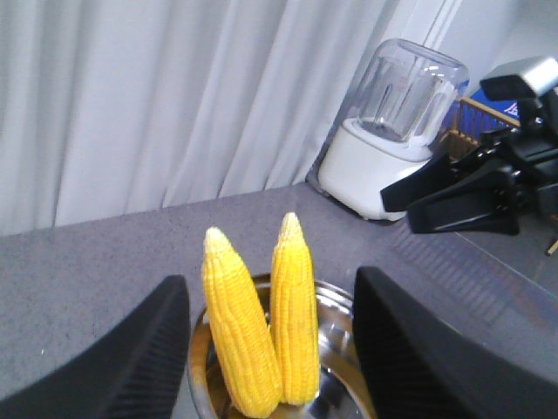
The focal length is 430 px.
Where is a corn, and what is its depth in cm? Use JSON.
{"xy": [241, 335], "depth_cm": 35.8}
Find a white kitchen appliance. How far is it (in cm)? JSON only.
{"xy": [411, 83], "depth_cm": 90.1}
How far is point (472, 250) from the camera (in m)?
1.012
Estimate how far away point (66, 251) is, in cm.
59.3
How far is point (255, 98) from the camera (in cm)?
75.9
